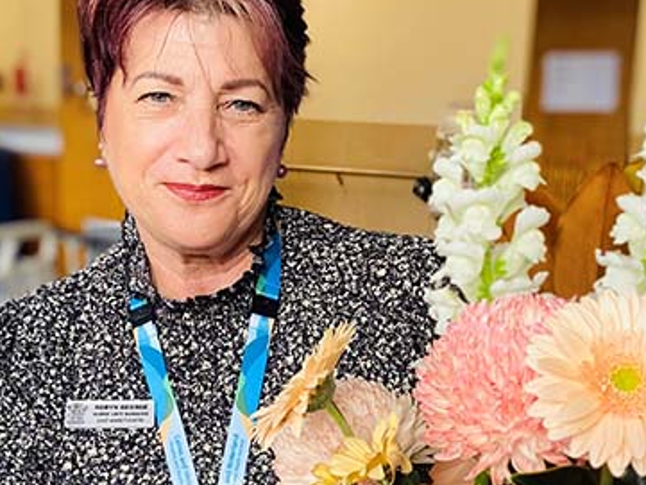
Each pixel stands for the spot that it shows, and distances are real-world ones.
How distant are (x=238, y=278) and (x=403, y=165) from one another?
0.86 feet

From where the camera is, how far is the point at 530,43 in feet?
15.9

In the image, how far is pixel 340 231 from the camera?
97cm

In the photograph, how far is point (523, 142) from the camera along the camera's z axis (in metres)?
0.54

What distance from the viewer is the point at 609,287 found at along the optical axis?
531 mm

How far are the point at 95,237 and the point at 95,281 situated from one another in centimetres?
19

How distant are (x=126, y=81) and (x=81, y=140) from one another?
3.86m

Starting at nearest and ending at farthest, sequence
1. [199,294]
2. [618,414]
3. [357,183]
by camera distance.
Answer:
[618,414]
[357,183]
[199,294]

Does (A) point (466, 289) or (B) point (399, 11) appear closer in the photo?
(A) point (466, 289)

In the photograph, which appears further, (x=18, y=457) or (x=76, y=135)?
(x=76, y=135)

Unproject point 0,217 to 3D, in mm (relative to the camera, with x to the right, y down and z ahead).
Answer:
(-1959, -151, 5403)

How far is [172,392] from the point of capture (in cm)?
97

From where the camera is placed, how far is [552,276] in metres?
0.60

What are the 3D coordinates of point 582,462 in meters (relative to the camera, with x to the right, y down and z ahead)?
(0.15, 0.13, 0.52)

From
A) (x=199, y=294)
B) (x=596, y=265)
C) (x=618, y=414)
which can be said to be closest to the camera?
(x=618, y=414)

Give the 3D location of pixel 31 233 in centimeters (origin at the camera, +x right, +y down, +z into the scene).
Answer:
(-110, -3, 334)

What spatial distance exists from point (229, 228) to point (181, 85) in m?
0.14

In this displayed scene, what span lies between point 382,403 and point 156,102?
0.37 meters

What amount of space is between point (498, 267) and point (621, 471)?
14 cm

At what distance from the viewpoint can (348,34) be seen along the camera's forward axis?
111 cm

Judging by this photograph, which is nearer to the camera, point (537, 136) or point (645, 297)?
point (645, 297)

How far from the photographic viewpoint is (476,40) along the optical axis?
5.45m

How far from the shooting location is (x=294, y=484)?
61cm
